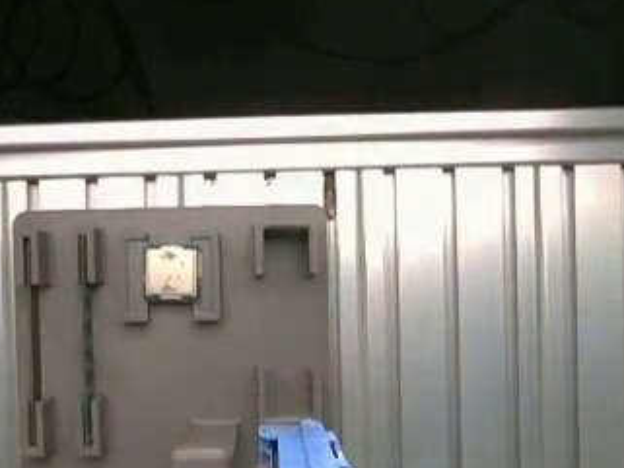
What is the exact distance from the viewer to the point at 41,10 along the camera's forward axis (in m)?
1.36

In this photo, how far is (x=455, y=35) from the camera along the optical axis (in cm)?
139.6

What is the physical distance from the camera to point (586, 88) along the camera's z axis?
140.7cm

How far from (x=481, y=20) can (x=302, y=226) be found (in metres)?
1.03

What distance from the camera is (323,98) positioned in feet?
4.50

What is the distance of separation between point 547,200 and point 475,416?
0.500ft

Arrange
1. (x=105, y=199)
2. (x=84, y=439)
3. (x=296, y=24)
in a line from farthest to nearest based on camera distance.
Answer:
(x=296, y=24)
(x=105, y=199)
(x=84, y=439)

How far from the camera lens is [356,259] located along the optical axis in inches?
20.44

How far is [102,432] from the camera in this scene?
47.5 centimetres

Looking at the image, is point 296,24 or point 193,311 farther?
point 296,24

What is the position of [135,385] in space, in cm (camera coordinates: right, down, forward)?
(-11.7, 10.0, 49.4)

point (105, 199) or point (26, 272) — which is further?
point (105, 199)

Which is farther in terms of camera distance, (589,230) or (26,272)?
(589,230)

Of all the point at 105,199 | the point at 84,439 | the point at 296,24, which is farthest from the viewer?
the point at 296,24

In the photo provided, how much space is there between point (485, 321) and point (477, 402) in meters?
0.06

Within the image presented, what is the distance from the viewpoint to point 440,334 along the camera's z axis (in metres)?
0.52

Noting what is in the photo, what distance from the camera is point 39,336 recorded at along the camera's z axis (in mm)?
492

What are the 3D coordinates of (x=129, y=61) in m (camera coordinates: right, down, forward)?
(-0.320, -0.299, 1.358)

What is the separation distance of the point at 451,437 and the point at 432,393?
0.03 m

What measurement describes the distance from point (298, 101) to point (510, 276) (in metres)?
0.90

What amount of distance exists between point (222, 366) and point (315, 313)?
70 millimetres

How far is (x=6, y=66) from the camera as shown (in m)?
1.35

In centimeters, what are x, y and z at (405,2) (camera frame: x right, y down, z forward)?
(16.0, -39.8, 139.3)
